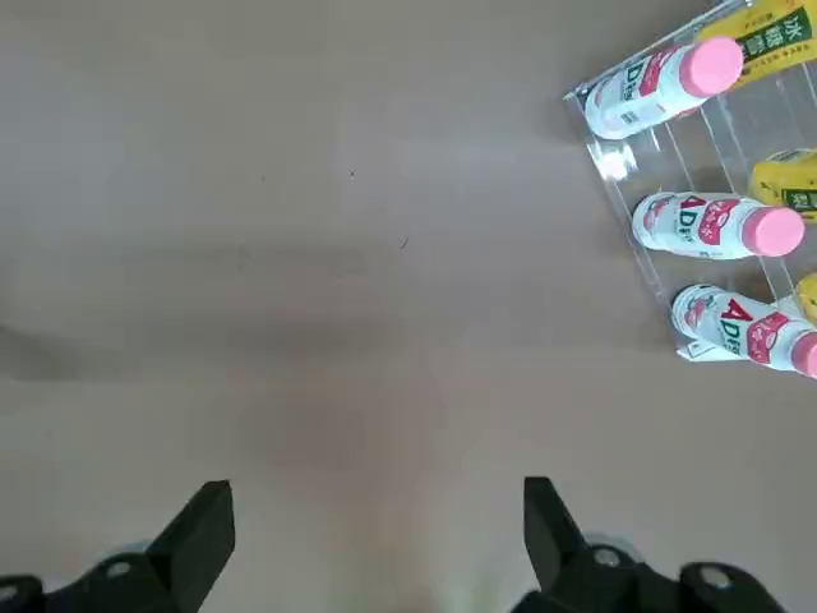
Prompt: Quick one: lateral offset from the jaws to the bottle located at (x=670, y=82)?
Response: right: 21.2cm

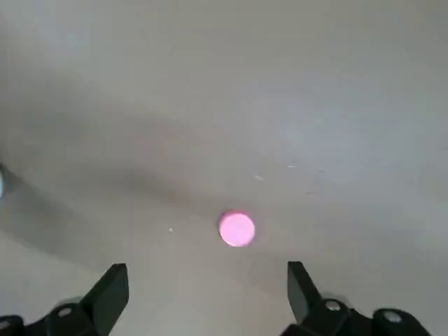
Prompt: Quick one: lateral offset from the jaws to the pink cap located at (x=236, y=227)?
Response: right: 2.2cm

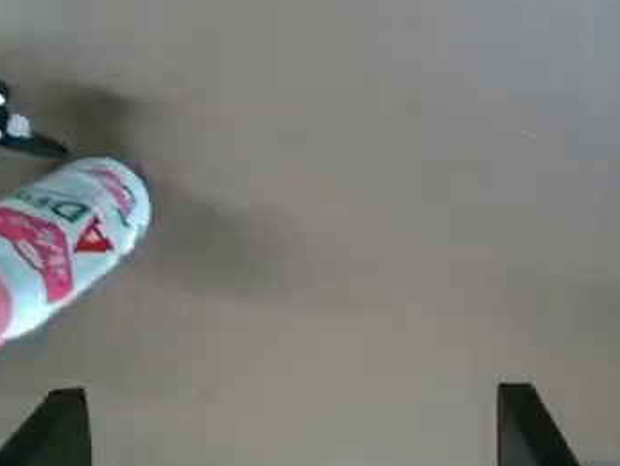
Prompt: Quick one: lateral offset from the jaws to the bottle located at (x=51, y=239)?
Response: left: 12.6cm

